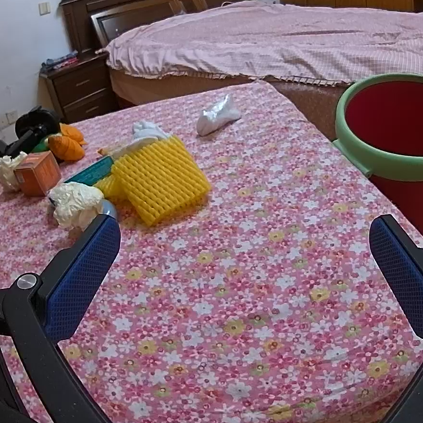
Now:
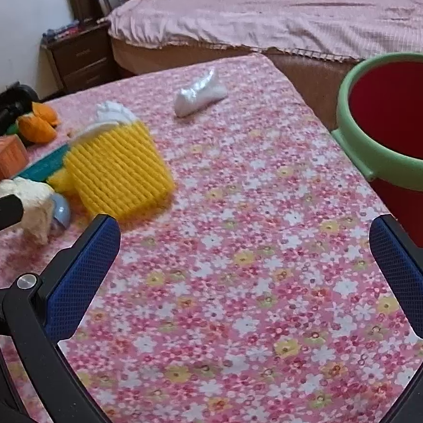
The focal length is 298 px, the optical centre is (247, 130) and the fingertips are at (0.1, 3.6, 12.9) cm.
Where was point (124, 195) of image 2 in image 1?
[170, 194]
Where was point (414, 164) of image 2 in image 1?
[402, 159]
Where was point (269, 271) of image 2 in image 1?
[297, 242]
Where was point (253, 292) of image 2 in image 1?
[287, 258]
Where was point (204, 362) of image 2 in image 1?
[255, 313]
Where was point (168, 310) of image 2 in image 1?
[220, 279]
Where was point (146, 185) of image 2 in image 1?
[188, 186]
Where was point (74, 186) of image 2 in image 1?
[123, 190]
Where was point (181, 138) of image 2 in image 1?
[207, 152]
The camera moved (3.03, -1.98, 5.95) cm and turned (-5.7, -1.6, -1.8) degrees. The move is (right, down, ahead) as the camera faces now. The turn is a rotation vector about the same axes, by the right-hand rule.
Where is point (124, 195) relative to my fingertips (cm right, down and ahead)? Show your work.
In image 1: (170, 194)
Lens distortion: too large to triangulate
Estimated depth: about 21.5 cm
Right of the camera: about -9.6 cm
Down from the camera: about 5.0 cm
From the fingertips = (right, down, depth) - fingertips = (-9.6, 5.0, 21.5) - (0.1, 3.6, 12.9) = (-9.7, 1.4, 8.6) cm
Would the fingertips close on that exact spot? no
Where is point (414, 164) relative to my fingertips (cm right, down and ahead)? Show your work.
In image 1: (402, 159)
Lens distortion: large, but it mostly cancels out here
Without the rotation = (402, 159) rotated by (5.7, 1.6, 1.8) degrees = (411, 135)
Parallax in y = 135 - 164 = -29 px
Pixels from centre = 135 - 130 = 5 px
Depth = (focal length * move down - pixels from centre * move ahead) / parallax = (298 * (-1.98) - 5 * 5.95) / (-29) = (-590.04 - 29.75) / (-29) = -619.79 / (-29) = 21.4 cm
Right of the camera: about 13.6 cm
Down from the camera: about 2.7 cm
From the fingertips = (right, down, depth) - fingertips = (13.6, 2.7, 21.4) - (0.1, 3.6, 12.9) = (13.5, -0.9, 8.5) cm
Would the fingertips close on that exact spot? no
